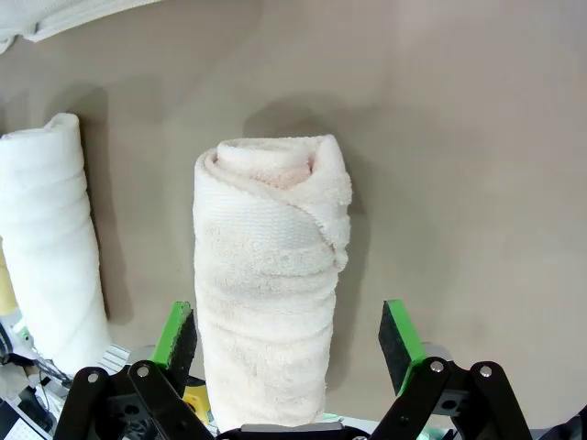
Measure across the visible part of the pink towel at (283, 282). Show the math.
Physical size ≈ 7.1 cm
Edges: (194, 285), (337, 281)
Size in pixels = sqrt((337 - 194)^2 + (285 - 281)^2) = 143 px
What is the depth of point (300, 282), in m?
0.14
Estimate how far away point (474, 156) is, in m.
0.16
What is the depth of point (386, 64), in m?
0.16
